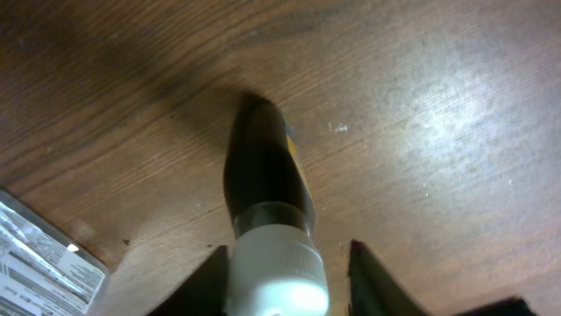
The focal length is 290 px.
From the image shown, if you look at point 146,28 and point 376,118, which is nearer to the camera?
point 146,28

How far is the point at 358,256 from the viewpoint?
0.08m

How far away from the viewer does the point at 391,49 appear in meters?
0.15

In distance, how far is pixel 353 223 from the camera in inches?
8.42

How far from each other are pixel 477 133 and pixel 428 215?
0.07 meters

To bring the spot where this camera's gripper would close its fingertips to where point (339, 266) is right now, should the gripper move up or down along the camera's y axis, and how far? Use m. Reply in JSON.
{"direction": "down", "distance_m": 0.057}

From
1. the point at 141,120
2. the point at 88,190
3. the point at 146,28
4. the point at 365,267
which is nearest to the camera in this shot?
the point at 365,267

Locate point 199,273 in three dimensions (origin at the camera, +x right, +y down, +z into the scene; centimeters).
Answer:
(-2.0, 3.0, 7.3)

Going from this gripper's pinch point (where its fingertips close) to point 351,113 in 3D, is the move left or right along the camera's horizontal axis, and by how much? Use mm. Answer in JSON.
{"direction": "right", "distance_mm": 44}

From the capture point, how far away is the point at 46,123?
16.4cm

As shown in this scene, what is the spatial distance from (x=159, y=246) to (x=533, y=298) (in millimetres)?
350

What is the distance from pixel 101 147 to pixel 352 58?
0.515 ft

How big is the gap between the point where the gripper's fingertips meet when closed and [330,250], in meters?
0.14

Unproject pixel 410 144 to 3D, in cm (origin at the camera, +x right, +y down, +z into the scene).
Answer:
(8.5, -0.8, 18.1)

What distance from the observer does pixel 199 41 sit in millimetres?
145

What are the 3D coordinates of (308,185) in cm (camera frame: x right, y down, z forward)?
(2.1, 2.0, 19.4)

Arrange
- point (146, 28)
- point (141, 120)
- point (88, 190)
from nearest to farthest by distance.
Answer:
1. point (146, 28)
2. point (141, 120)
3. point (88, 190)

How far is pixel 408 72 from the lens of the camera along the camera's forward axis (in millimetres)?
158

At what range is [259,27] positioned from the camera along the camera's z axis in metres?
0.14

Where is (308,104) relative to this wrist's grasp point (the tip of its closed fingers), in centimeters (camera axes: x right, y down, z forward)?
(1.8, -6.5, 7.0)

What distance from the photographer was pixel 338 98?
6.45 inches

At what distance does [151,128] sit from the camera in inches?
6.63

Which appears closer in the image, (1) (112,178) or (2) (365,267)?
(2) (365,267)

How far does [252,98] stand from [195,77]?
0.108ft

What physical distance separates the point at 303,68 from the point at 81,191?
0.17m

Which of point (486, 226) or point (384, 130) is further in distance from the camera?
point (486, 226)

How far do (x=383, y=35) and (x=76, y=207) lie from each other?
22.3cm
